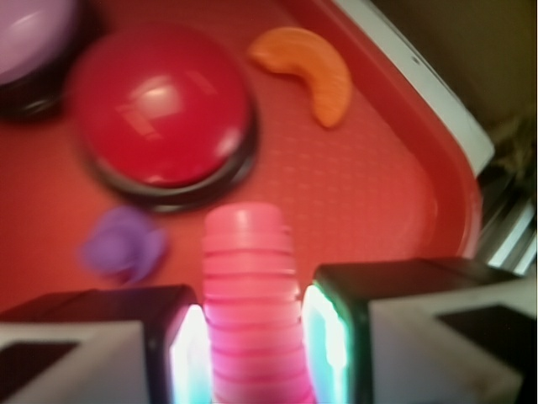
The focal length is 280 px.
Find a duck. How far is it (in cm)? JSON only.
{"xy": [124, 244], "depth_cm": 11.2}
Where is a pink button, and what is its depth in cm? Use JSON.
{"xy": [29, 34], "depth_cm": 11.0}
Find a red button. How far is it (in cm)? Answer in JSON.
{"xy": [160, 104], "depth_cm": 11.2}
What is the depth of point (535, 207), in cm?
16.5
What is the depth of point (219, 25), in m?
0.15
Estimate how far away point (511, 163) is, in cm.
17.3
